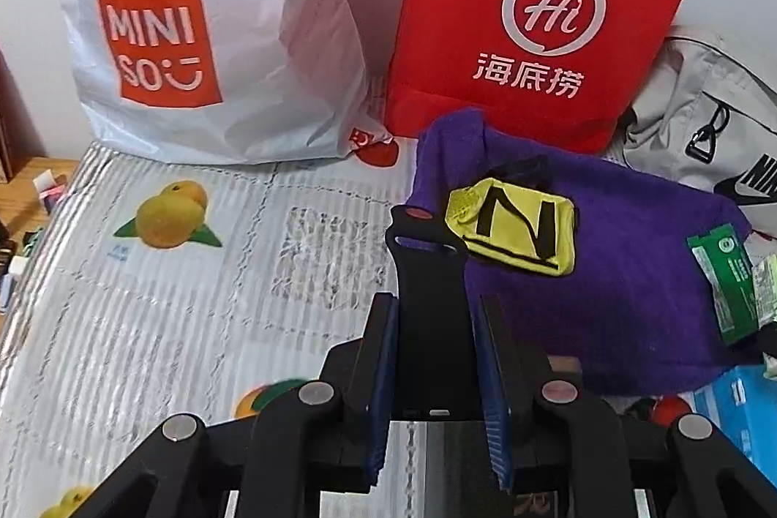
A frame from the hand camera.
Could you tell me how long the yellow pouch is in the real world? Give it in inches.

4.0 in

